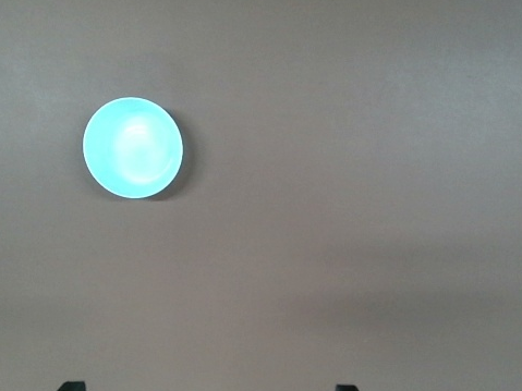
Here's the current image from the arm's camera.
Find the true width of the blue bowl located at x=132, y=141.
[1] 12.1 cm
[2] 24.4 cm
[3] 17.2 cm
1

